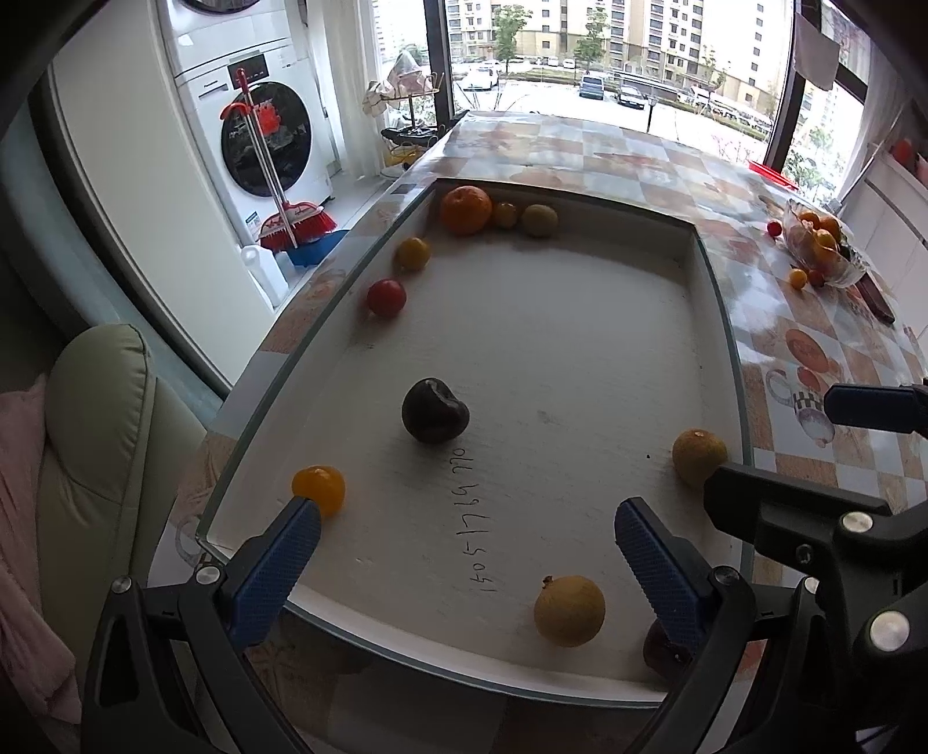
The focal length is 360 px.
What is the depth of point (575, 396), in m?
0.17
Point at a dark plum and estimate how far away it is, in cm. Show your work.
Location: (435, 411)
Opposite edges: (409, 390), (456, 437)
Size in pixels = sqrt((456 - 409)**2 + (437 - 390)**2) = 66 px
True size ~ 2.8 cm
Depth = focal length * true size / size in pixels = 360 * 2.8 / 66 = 15.3 cm
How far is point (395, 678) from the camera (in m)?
0.11
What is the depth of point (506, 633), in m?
0.11
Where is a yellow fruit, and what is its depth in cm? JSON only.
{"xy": [569, 610], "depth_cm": 9.8}
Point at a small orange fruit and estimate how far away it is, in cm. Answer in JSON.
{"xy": [319, 489], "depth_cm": 13.1}
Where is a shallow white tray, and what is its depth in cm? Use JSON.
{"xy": [580, 325], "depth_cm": 19.6}
